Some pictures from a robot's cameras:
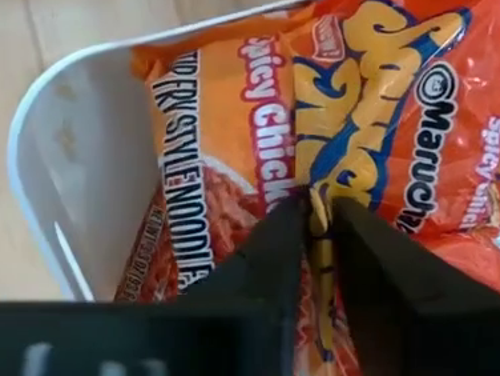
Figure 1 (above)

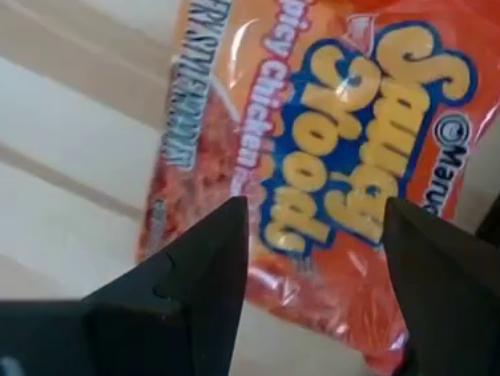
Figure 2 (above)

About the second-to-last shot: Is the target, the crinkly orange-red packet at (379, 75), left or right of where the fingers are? The answer is right.
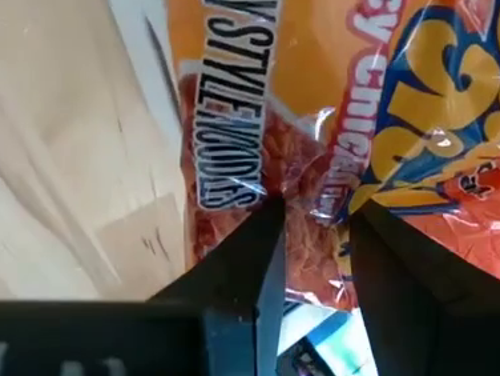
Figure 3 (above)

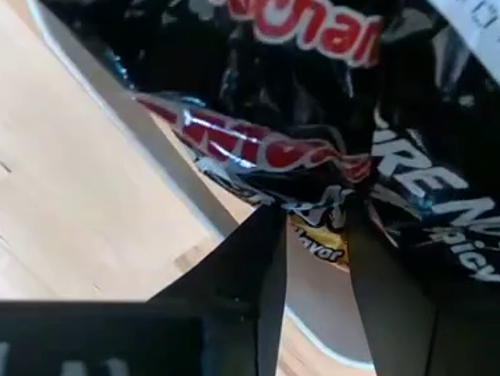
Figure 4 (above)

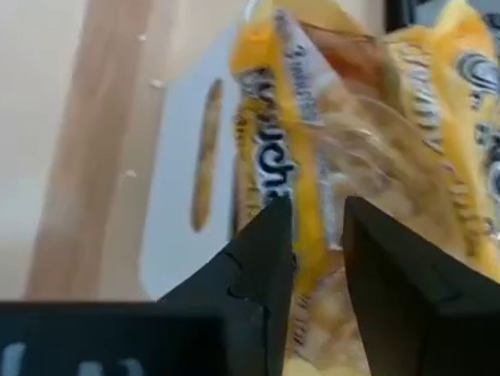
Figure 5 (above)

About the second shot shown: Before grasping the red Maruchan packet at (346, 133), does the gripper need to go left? no
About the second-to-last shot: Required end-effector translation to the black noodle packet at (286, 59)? I'd say 1.0 cm to the left, 4.5 cm up and 3.6 cm back.
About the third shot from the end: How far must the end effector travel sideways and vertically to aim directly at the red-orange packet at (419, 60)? Move 1.6 cm to the right and 4.1 cm up to align with the red-orange packet at (419, 60).
